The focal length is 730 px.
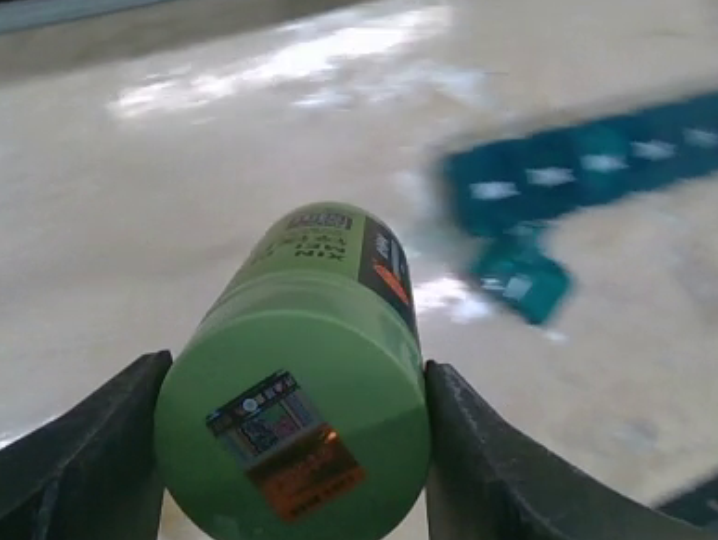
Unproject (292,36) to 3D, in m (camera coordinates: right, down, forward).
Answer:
(-0.028, -0.096, 0.294)

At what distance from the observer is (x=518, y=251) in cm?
32.5

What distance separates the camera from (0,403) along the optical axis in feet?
0.920

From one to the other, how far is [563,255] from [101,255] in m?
0.207

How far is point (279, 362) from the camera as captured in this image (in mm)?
123

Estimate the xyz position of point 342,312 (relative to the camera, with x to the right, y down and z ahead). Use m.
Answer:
(-0.003, 0.007, 0.124)

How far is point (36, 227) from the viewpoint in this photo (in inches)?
10.84

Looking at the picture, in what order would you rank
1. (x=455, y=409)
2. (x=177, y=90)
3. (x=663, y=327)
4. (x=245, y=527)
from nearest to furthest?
(x=455, y=409), (x=245, y=527), (x=177, y=90), (x=663, y=327)

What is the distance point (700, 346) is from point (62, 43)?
331 millimetres

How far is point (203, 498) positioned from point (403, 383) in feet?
0.137

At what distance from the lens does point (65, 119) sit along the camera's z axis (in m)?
0.273

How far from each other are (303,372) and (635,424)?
295 mm

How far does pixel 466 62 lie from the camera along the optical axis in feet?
1.040

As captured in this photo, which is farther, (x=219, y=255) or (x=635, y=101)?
(x=635, y=101)

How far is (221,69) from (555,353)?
0.663 feet

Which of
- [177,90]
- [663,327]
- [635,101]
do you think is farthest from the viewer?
[663,327]

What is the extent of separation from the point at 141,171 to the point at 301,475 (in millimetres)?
189

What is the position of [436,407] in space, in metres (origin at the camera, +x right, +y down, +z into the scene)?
(0.012, 0.022, 0.116)

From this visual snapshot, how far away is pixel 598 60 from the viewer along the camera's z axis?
0.336 metres

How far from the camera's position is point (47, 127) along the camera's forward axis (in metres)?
0.272

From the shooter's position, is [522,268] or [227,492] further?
[522,268]

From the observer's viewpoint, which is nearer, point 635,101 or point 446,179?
point 446,179

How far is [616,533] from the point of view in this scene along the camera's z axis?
6.4 cm
